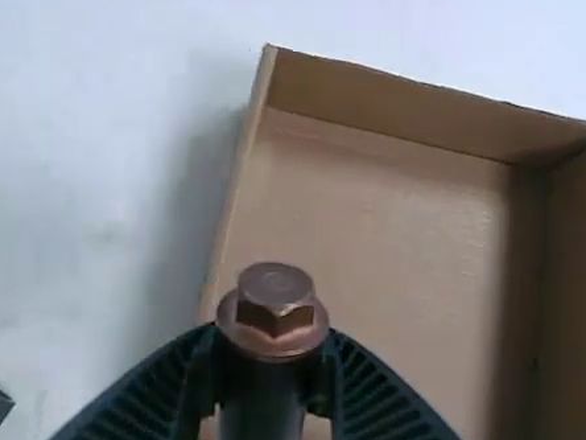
> If I'm looking through this camera, how far away is the cardboard box seen at (x=404, y=241)?
Estimated at 26.0 cm.
> If I'm looking through this camera, how far away is the bolt seen at (x=272, y=300)?
Estimated at 11.2 cm.
> If I'm looking through this camera, how far away is the point at (x=536, y=270)?
Estimated at 26.7 cm.
> If I'm looking through this camera, how far away is the point at (x=37, y=312)?
Estimated at 23.2 cm.
> If I'm looking through this camera, how far away is the point at (x=297, y=293)?
Estimated at 11.5 cm.
